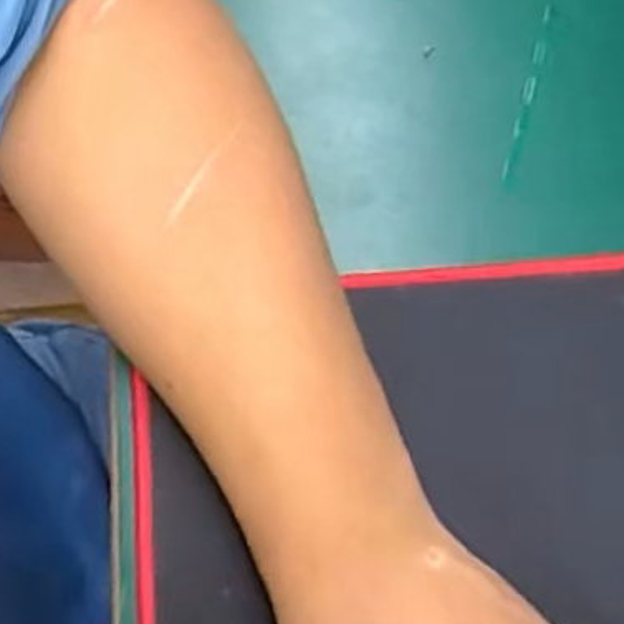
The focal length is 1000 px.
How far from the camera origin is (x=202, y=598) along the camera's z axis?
35.2 centimetres

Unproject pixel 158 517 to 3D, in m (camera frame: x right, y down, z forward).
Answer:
(-0.053, 0.071, 0.357)

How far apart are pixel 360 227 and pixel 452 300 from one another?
45 millimetres

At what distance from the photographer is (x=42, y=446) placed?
0.396 m

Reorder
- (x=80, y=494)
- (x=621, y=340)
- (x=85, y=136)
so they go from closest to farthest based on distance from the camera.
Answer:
(x=85, y=136) < (x=621, y=340) < (x=80, y=494)

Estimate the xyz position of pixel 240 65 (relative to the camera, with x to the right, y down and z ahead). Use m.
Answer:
(-0.024, -0.082, 0.328)

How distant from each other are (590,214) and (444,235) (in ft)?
0.187

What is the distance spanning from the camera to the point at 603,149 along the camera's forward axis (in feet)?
1.279

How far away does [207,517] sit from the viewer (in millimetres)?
349

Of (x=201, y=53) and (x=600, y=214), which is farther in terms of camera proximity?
(x=600, y=214)

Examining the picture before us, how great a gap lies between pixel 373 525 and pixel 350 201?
13.2 cm

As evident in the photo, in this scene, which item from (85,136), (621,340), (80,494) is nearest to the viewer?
(85,136)

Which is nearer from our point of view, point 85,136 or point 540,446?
point 85,136

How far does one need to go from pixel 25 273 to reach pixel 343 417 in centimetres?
27.7

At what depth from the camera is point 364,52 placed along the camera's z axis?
1.325 ft

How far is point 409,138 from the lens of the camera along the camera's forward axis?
1.293 feet

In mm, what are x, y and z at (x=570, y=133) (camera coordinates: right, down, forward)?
(103, -71, 394)

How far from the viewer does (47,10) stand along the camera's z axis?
30.0 centimetres

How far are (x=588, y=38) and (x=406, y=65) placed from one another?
0.250 ft

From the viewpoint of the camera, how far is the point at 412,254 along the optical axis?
0.380 m

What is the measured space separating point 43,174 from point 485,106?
17.8cm

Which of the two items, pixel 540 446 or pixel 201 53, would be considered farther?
pixel 540 446

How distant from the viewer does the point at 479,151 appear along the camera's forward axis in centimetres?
39.2
